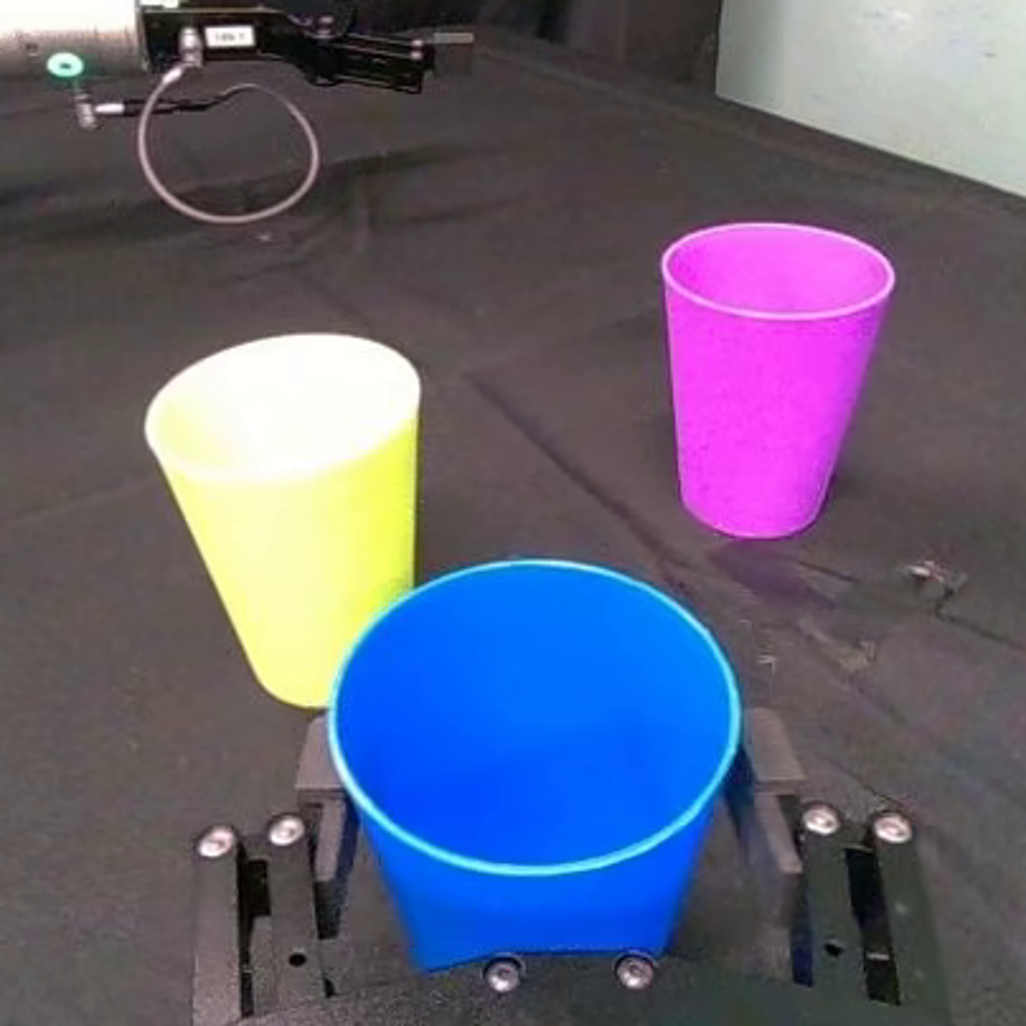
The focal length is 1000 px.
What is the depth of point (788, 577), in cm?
29.1
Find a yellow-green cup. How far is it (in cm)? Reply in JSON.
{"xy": [293, 496], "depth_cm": 21.1}
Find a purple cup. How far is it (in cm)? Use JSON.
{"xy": [778, 377], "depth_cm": 26.6}
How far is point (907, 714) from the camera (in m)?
0.248
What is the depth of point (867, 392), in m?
0.373
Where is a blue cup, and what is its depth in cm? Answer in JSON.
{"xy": [532, 763], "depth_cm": 18.9}
